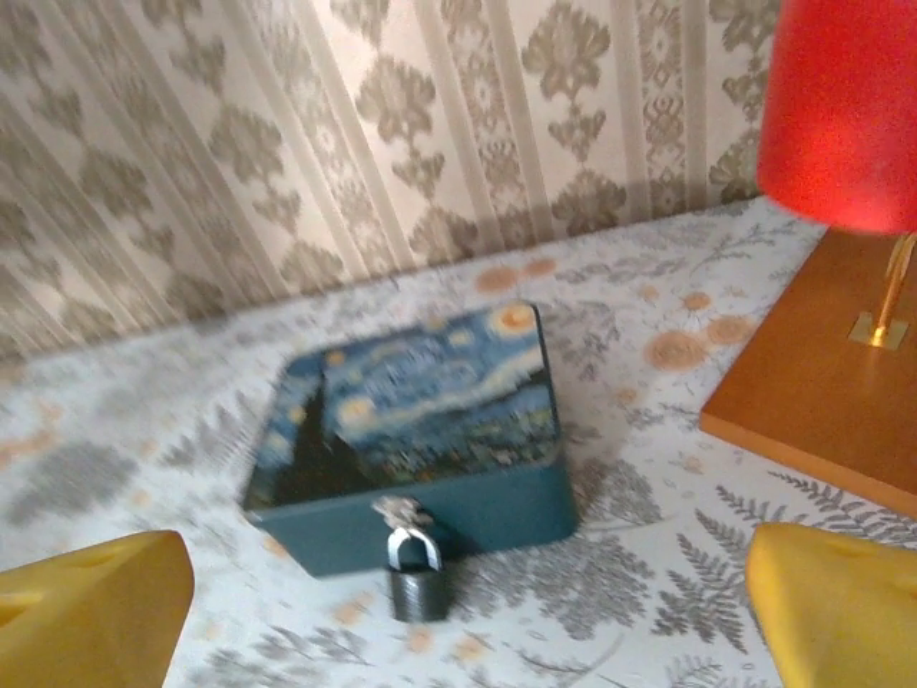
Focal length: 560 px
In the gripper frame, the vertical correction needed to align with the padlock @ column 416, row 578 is 16.0 cm down.
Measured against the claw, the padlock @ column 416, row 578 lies left.
